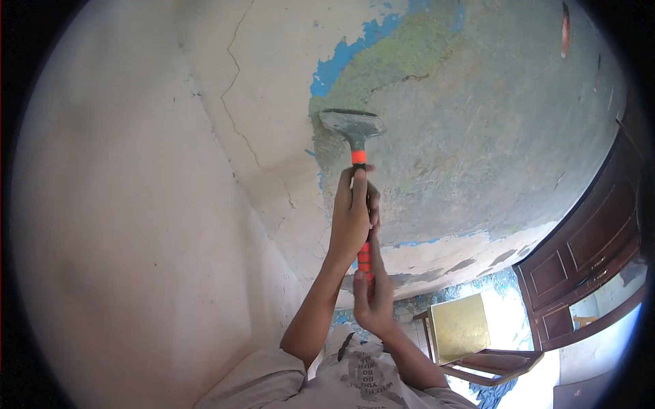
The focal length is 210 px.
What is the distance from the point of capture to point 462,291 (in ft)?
4.77

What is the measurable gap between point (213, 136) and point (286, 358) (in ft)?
1.32

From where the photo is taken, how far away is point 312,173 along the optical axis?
411 mm

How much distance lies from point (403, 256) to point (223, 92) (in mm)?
762

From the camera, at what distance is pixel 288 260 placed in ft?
2.35

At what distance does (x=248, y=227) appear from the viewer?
45.1 cm

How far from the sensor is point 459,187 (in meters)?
0.48

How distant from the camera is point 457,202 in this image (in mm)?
533

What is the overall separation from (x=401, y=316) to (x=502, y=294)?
106.3cm

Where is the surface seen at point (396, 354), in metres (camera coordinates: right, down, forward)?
(0.120, 0.268, 0.315)

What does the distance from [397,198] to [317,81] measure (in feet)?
1.08

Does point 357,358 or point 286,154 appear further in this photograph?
point 357,358

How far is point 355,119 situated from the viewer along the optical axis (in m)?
0.30

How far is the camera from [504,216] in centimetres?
64.0

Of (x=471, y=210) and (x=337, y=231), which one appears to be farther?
(x=471, y=210)

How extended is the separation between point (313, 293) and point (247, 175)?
0.26 m

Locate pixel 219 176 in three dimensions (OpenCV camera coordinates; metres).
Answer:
(-0.205, -0.064, 0.337)

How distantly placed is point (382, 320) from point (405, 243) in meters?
0.44

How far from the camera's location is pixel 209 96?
250mm

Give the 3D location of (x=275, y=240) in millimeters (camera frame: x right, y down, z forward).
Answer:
(-169, 85, 607)

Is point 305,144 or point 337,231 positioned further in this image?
point 305,144

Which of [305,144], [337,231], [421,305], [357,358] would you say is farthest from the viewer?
[421,305]

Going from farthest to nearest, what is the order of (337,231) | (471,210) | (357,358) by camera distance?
(471,210) > (357,358) > (337,231)
